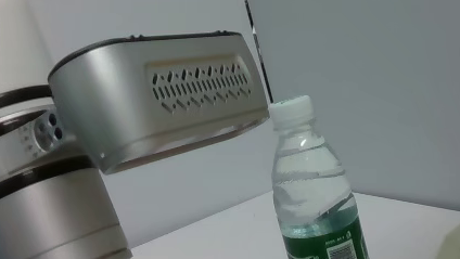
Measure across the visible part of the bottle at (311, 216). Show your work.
Actual size ≈ 5.8 cm
Opposite edges: (279, 224), (356, 205)
Size in pixels = √((356 − 279)² + (224 − 205)²) = 79 px
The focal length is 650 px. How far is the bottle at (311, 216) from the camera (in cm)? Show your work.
Depth = focal length × actual size ÷ size in pixels = 650 × 5.8 ÷ 79 = 47.7 cm
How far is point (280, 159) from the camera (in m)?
0.489
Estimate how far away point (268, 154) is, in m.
0.950
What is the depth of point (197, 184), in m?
0.898
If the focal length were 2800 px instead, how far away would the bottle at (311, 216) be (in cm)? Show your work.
Depth = focal length × actual size ÷ size in pixels = 2800 × 5.8 ÷ 79 = 205.6 cm
